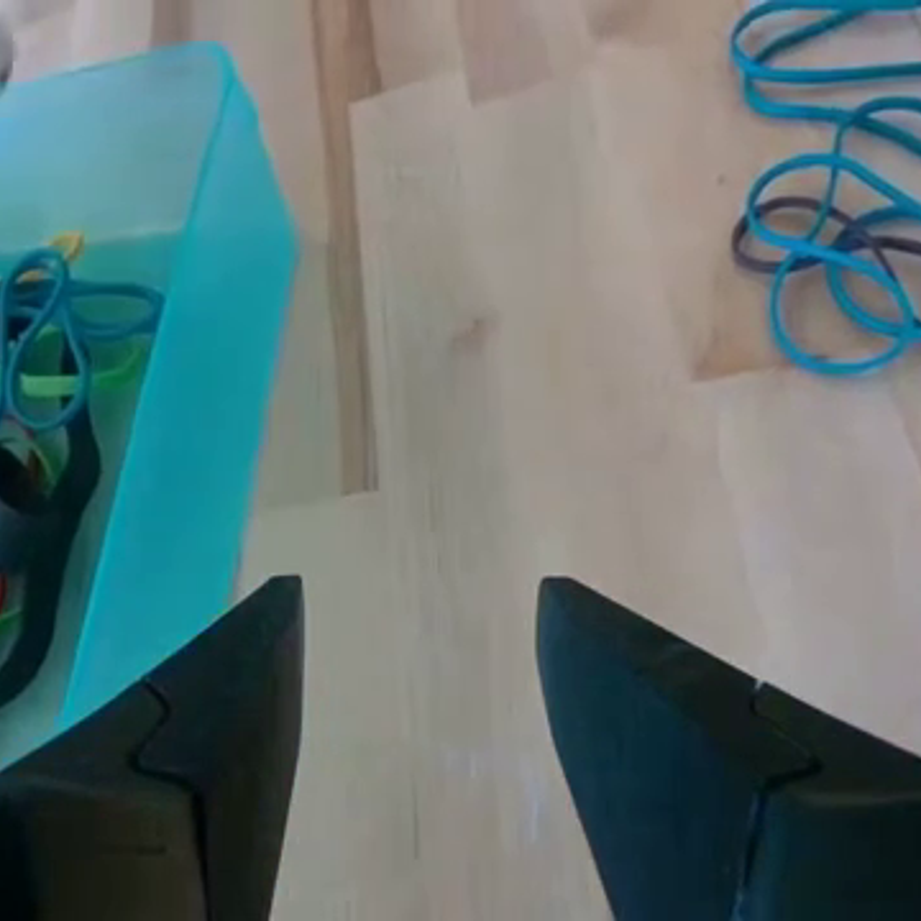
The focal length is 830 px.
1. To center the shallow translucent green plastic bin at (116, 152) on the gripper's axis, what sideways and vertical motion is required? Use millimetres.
left 88mm and up 61mm
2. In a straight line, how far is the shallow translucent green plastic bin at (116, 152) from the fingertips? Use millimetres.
approx. 226mm
